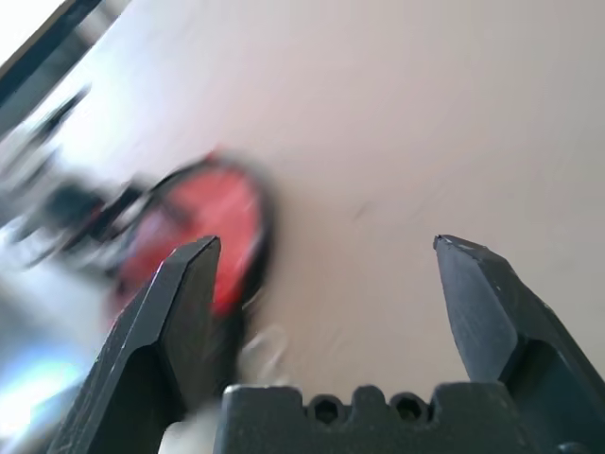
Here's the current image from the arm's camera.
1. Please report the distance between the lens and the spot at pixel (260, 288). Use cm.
30.7 cm
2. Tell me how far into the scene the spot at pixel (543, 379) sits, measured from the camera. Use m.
0.073 m
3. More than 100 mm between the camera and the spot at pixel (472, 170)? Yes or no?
yes
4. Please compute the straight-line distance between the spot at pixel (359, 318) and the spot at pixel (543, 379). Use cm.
19.0 cm
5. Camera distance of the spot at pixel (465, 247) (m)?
0.107 m
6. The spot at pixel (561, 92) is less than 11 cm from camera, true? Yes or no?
no
